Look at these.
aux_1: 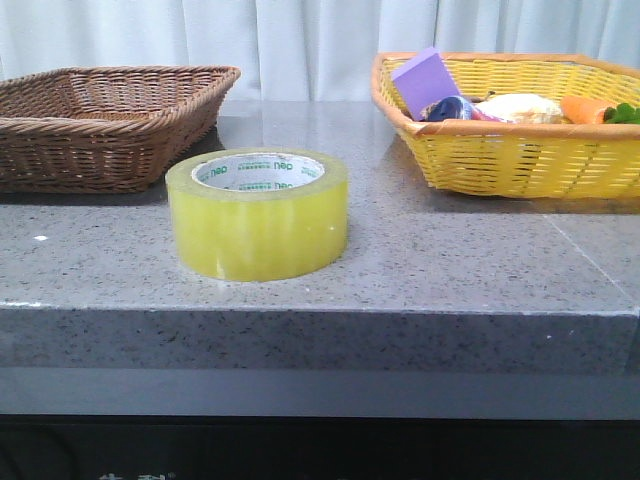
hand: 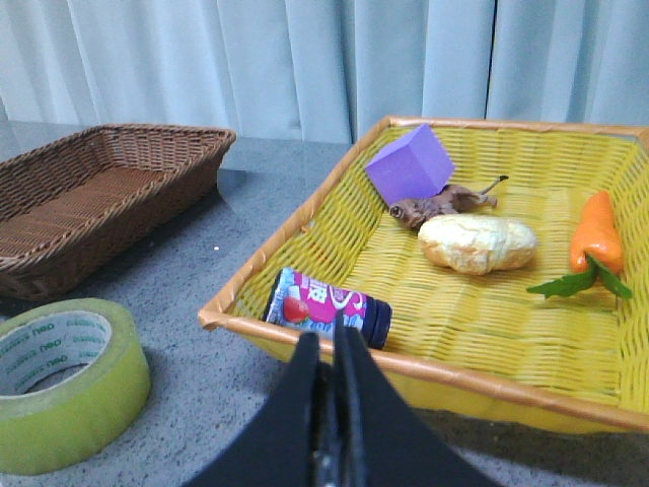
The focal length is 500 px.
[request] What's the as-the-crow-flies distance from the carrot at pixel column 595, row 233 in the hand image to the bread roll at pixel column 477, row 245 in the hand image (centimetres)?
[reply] 9.9
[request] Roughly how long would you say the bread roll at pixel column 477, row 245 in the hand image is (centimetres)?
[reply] 9.4
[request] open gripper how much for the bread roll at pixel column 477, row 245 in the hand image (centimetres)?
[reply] 4.9
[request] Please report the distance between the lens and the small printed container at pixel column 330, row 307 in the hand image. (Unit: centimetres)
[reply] 32.3
